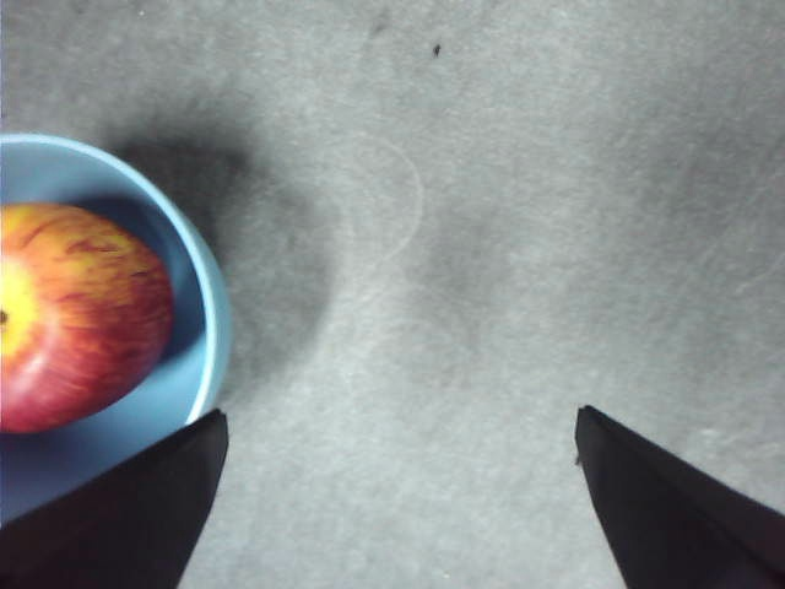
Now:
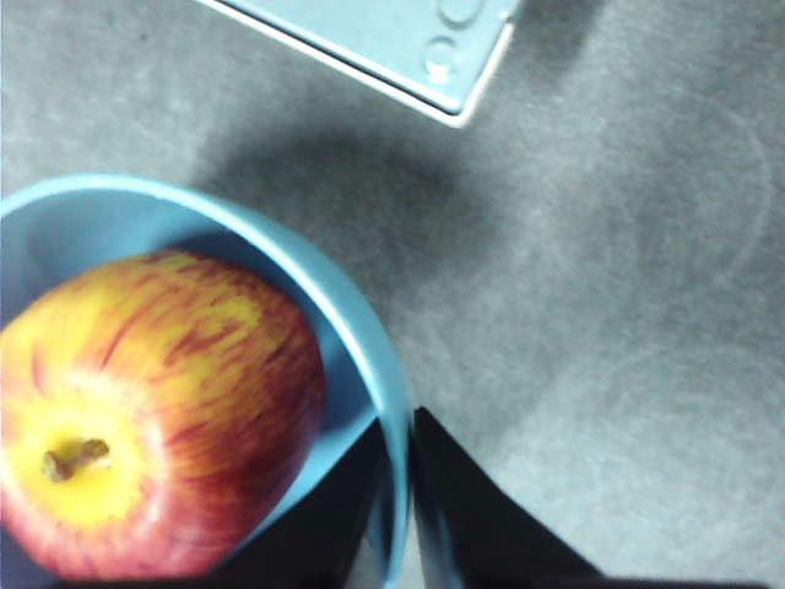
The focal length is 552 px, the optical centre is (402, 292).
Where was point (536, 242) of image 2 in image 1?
[292, 233]
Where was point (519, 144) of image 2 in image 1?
[274, 171]
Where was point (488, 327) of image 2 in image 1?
[267, 293]
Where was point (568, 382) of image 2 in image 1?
[323, 324]
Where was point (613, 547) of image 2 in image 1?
[366, 437]
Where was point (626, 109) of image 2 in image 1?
[334, 148]
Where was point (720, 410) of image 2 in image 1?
[415, 328]
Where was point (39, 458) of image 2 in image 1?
out of view
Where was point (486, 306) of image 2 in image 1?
[264, 279]
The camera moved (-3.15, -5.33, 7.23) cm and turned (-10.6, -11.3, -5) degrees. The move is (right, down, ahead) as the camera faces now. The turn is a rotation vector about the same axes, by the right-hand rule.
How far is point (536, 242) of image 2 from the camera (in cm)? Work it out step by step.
In image 1: (292, 233)
Lens distortion: small
Without the rotation = (292, 233) rotated by (10.6, 11.3, 5) degrees = (411, 123)
Shift in x = 411 − 536 = -125 px
Pixels from centre = 411 − 402 = 9 px
Depth = (focal length × move right − pixels from centre × move ahead) / shift = (552 × (-3.15) − 9 × 7.23) / (-125) = (-1738.8 − 65.07) / (-125) = -1803.87 / (-125) = 14.4 cm
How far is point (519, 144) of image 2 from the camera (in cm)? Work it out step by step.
In image 1: (274, 171)
Lens distortion: small
Without the rotation = (274, 171) rotated by (10.6, 11.3, 5) degrees = (397, 56)
Shift in x = 397 − 519 = -122 px
Pixels from centre = 397 − 402 = -5 px
Depth = (focal length × move right − pixels from centre × move ahead) / shift = (552 × (-3.15) − (-5) × 7.23) / (-122) = (-1738.8 − (-36.15)) / (-122) = -1702.65 / (-122) = 14.0 cm
